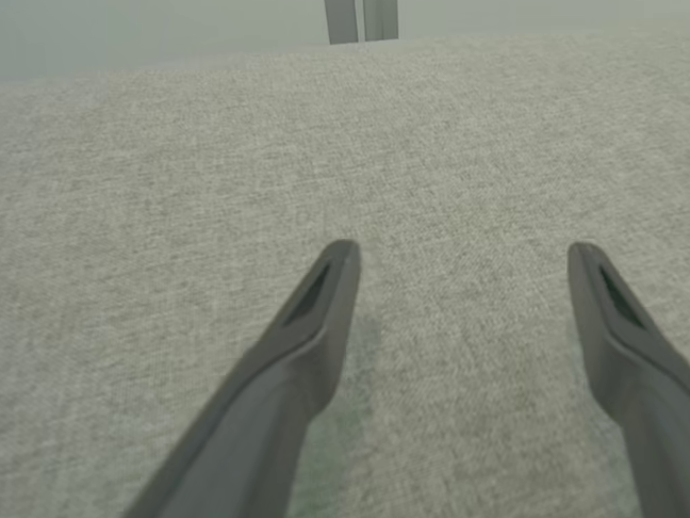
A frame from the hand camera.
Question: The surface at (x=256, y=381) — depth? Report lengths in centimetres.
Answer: 7.6

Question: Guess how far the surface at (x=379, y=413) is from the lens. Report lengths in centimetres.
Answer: 10.1

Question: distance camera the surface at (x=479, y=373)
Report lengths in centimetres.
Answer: 10.3

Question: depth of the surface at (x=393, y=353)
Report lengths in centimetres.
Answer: 11.0

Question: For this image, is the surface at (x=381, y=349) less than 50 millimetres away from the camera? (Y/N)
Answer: N

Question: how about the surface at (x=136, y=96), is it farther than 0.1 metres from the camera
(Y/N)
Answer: Y

